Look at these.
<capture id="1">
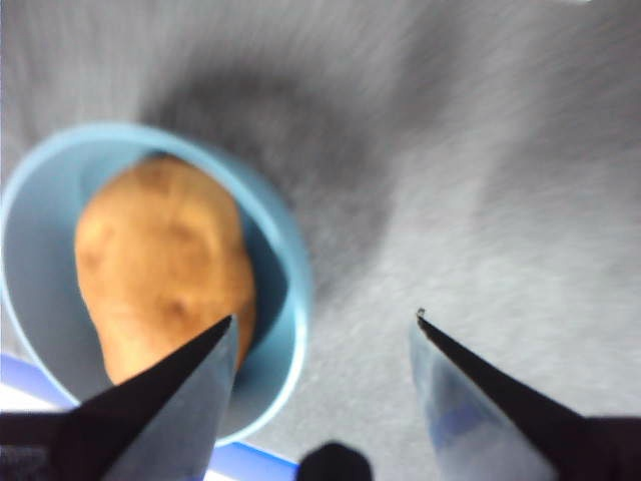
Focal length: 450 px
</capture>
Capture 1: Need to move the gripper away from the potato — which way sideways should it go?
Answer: Right.
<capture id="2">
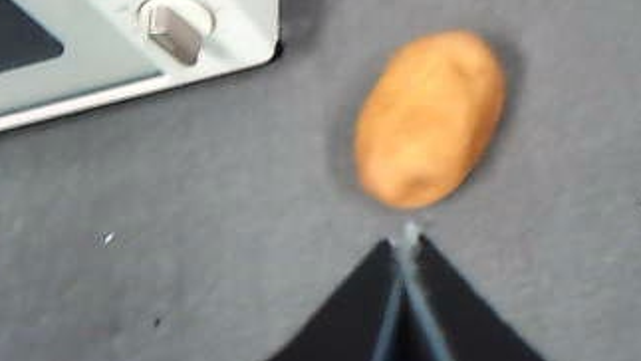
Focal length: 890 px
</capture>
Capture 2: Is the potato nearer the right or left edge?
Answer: Right.
